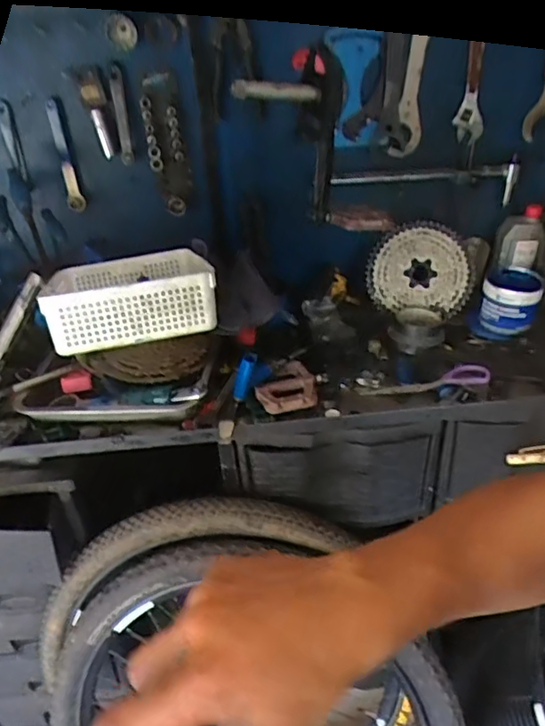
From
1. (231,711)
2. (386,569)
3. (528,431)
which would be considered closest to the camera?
(231,711)

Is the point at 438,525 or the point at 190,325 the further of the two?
the point at 190,325

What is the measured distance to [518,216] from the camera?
115.5 centimetres

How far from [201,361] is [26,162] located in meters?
0.51

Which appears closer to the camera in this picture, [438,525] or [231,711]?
[231,711]

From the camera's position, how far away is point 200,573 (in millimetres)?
937

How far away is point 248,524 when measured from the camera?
0.95 metres

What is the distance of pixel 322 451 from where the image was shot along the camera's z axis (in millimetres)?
936

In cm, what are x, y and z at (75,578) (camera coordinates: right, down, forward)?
(-34.9, 38.2, 100.1)

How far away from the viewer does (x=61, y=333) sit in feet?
2.50

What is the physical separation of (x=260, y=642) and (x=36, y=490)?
805 mm

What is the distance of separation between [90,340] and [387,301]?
598mm

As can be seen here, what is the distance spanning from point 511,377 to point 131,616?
0.77m

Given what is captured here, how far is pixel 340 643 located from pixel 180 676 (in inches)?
3.19

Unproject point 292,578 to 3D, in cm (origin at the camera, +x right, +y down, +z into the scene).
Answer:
(1.1, 11.7, 31.0)

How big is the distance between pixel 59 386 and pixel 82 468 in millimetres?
248

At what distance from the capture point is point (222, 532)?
95.6 centimetres

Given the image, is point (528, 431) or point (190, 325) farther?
point (528, 431)

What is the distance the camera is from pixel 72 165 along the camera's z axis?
1.03m

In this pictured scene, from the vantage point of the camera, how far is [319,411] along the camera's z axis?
0.91 meters

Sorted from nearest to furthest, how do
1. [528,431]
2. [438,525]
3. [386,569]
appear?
[386,569] < [438,525] < [528,431]

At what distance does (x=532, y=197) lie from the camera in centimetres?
114.6

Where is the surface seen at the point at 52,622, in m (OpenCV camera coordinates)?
(-0.402, 0.475, 1.035)
